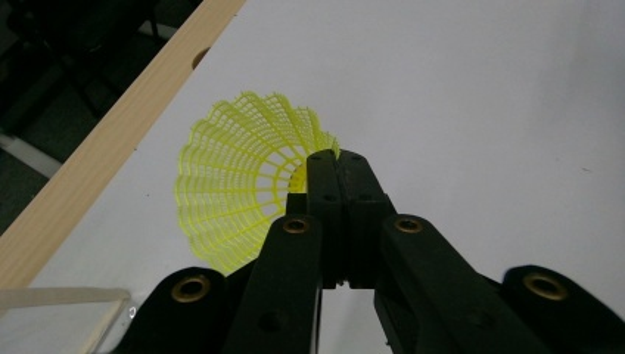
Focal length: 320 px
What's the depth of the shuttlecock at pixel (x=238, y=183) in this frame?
Around 16.6 cm.

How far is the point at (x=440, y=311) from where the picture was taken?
5.1 cm or so.

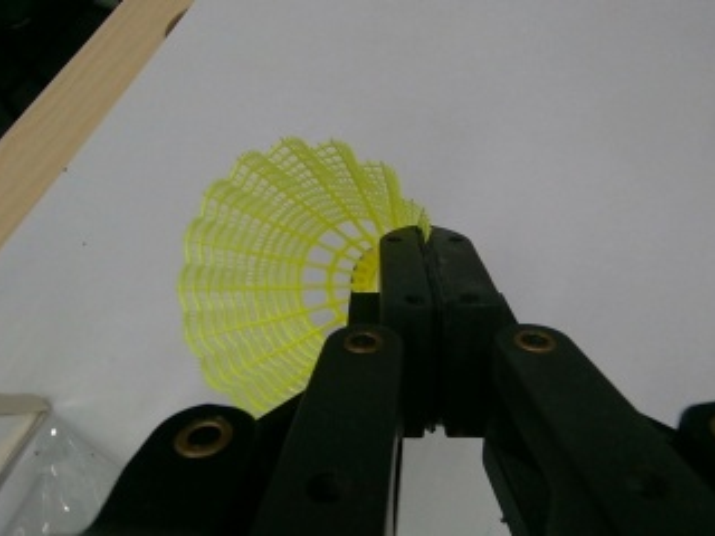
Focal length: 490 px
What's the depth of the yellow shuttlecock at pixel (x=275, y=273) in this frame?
Around 16.7 cm.

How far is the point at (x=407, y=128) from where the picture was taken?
26.4 cm or so.

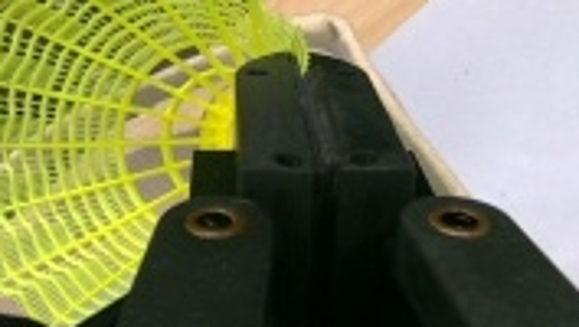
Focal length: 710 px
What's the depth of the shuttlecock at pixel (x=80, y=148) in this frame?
Around 16.7 cm.

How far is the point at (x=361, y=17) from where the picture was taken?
45.0 cm or so.

